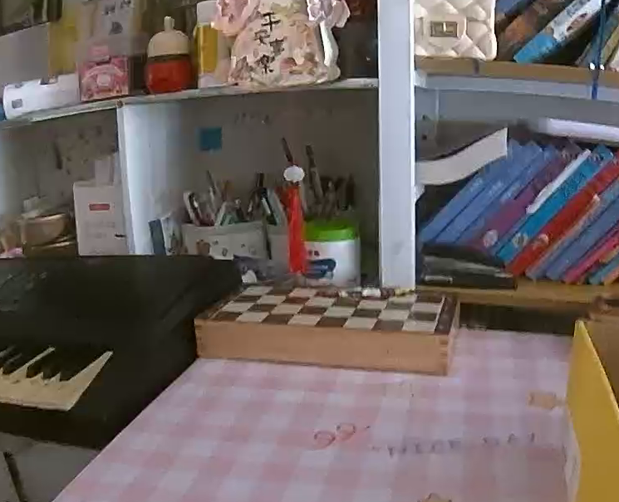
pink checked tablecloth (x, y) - (288, 455)
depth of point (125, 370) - 63 cm
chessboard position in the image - (328, 324)
